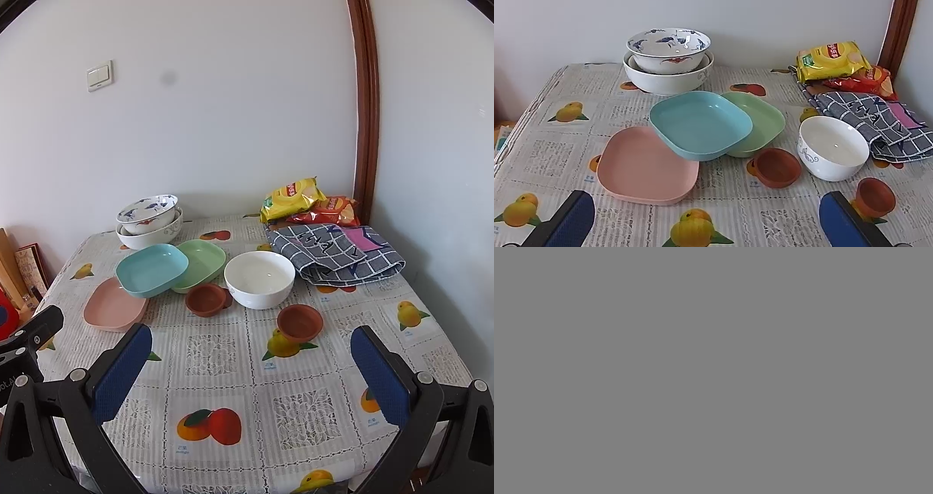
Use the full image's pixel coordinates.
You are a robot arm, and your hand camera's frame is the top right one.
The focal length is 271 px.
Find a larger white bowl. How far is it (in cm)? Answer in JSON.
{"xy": [668, 80], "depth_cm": 50.2}
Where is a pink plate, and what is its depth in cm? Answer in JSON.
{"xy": [648, 165], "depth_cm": 38.9}
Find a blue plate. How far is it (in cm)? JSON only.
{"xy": [700, 124], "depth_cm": 43.8}
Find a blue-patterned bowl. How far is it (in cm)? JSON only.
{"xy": [668, 48], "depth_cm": 63.2}
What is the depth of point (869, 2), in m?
0.643
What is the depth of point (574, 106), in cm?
50.7
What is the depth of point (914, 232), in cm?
30.1
